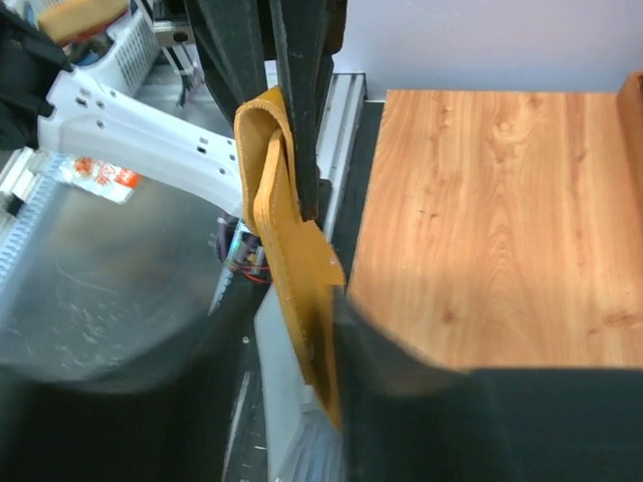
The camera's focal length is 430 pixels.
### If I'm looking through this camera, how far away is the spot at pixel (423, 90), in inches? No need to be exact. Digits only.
25

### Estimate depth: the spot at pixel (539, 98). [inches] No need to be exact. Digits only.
24

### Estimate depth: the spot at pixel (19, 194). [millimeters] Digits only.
680

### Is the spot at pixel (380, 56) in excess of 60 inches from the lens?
no

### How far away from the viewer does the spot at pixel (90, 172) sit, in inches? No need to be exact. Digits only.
26

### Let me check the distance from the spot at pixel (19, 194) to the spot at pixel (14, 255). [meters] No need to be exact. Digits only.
0.12

